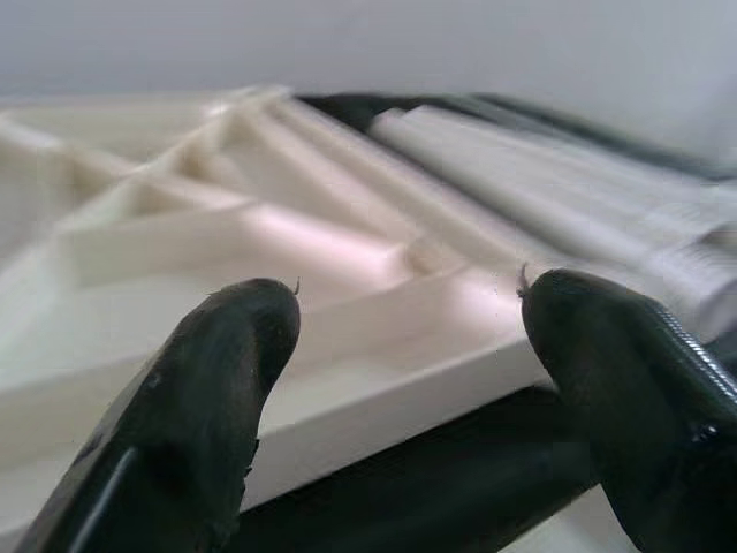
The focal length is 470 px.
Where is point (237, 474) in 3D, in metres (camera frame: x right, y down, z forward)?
(-0.021, 0.031, 0.072)

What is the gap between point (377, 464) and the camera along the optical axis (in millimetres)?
160

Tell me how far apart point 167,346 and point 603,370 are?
0.217ft

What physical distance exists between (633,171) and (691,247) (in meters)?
0.128

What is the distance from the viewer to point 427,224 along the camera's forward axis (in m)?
0.281

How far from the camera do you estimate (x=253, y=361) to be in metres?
0.079

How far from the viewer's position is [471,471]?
16.8cm

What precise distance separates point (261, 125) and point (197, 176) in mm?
147

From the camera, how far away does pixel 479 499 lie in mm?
164

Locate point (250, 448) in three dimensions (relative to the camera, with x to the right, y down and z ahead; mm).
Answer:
(-21, 29, 79)

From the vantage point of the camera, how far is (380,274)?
0.764 feet

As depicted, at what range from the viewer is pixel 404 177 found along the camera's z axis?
1.110ft

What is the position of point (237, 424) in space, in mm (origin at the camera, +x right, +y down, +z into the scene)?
(-21, 22, 70)

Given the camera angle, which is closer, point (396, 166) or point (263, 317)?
point (263, 317)

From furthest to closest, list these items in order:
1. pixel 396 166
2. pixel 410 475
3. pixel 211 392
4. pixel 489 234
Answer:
pixel 396 166 → pixel 489 234 → pixel 410 475 → pixel 211 392

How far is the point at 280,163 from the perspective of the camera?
38.4cm

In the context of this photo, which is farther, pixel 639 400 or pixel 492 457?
pixel 492 457

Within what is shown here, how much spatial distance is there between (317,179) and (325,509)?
252mm

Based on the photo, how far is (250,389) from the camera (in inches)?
2.99

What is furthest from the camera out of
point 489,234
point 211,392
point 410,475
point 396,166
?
point 396,166

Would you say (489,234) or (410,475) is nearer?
(410,475)

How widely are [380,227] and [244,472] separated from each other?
208 mm
